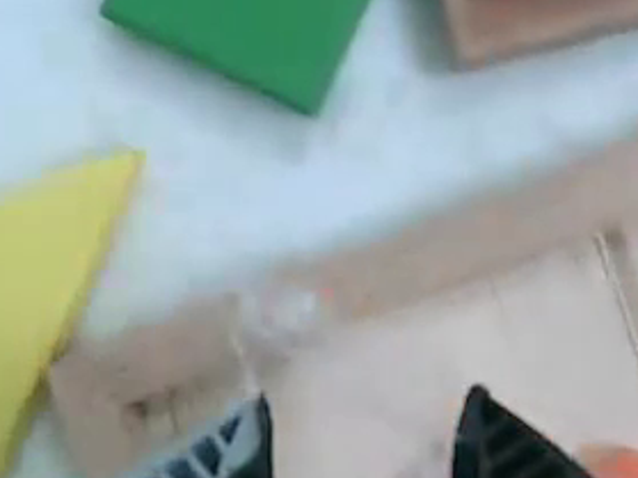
Operator: distance from camera to the spot at pixel (602, 239)?
A: 0.032m
B: 0.154m
C: 0.091m
D: 0.054m
Robot: B
Operator: For this image, determine the depth of the spot at pixel (527, 129).
A: 0.156m
B: 0.304m
C: 0.592m
Robot: A
Operator: From where this photo was taken, how far away is the spot at pixel (51, 273)?
A: 0.154m
B: 0.087m
C: 0.049m
D: 0.028m
Robot: A
Operator: distance from camera to the spot at pixel (245, 305)?
A: 0.158m
B: 0.047m
C: 0.086m
D: 0.290m
Robot: A
